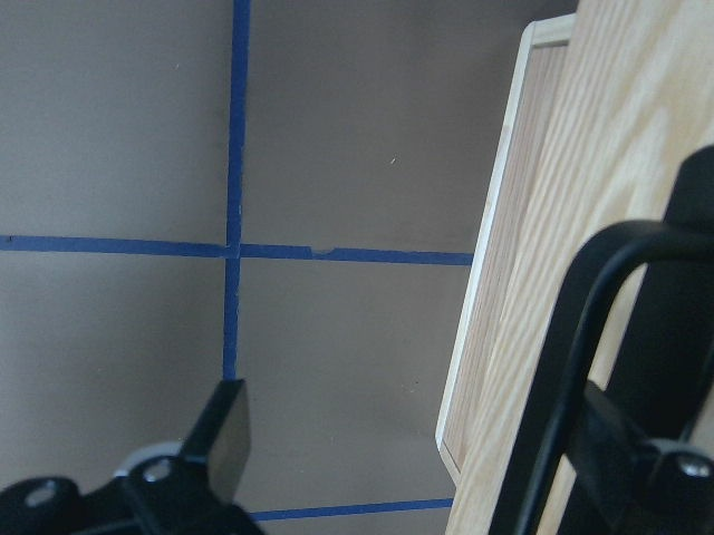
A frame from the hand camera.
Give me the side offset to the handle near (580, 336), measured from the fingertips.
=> The arm's lateral step to align the jaws with the handle near (580, 336) is 4.0 cm to the right.
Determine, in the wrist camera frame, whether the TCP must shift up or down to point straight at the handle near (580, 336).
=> In my own camera frame, to point at the handle near (580, 336) I have to go up.
